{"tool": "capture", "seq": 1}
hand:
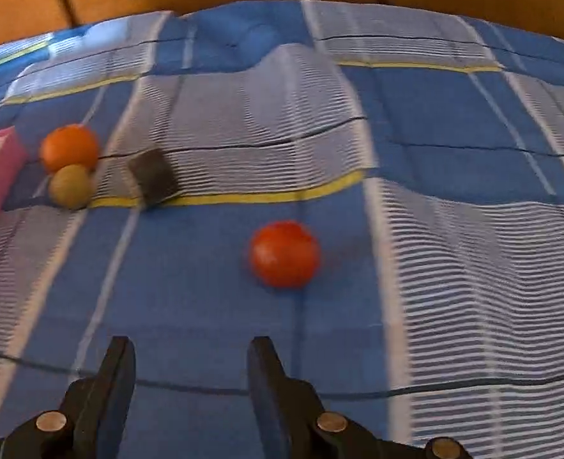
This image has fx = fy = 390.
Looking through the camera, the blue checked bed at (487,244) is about 18.0 cm away.
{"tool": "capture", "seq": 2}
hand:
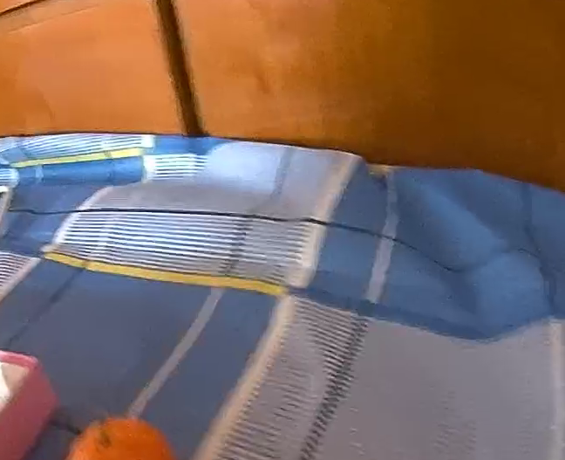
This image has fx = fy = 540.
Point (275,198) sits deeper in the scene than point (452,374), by 11.1 cm.
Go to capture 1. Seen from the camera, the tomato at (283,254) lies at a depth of 16.2 cm.
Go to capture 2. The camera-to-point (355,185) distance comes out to 32.2 cm.
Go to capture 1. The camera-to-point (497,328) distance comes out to 14.3 cm.
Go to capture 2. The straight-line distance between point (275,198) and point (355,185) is 4.8 cm.
